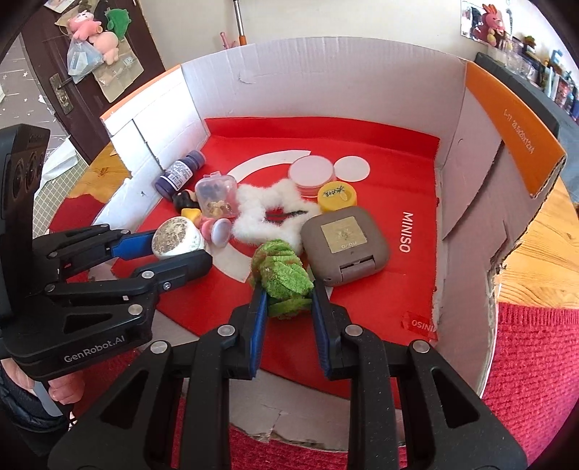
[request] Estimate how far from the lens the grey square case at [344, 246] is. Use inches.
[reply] 4.9 in
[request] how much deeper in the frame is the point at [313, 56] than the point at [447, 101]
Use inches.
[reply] 0.9 in
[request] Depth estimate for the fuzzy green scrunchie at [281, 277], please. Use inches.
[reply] 4.3 in
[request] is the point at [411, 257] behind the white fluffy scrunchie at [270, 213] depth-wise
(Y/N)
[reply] N
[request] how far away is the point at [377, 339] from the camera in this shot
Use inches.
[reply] 2.7 in
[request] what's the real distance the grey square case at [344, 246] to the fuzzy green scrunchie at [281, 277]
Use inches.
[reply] 1.6 in
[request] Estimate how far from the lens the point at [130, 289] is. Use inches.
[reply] 3.4 in
